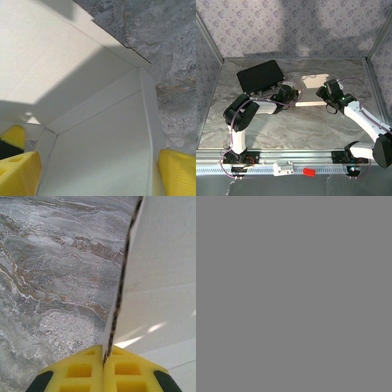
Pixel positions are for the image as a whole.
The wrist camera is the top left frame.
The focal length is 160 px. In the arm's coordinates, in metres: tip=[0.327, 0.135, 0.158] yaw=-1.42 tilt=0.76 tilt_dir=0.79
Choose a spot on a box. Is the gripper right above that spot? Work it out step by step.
Box: at (89, 81)
Going straight down, the gripper lands at: (150, 136)
Offset right in the picture ≈ -0.044 m
Offset up in the picture ≈ 0.064 m
Picture right, in the arm's axes = (cos(yaw), sin(yaw)) = (cos(-1.42), sin(-1.42)) = (0.150, -0.989)
Picture up, in the arm's axes = (-sin(yaw), cos(yaw)) = (0.989, 0.150)
Move = offset right × picture right + offset up × picture up = -0.044 × (0.150, -0.989) + 0.064 × (0.989, 0.150) = (0.057, 0.053) m
New position = tip + move = (0.327, 0.135) + (0.057, 0.053) = (0.384, 0.188) m
Length of the move = √(0.057² + 0.053²) = 0.078 m
Lined up (within 0.02 m)? 0.078 ≥ 0.02, so no
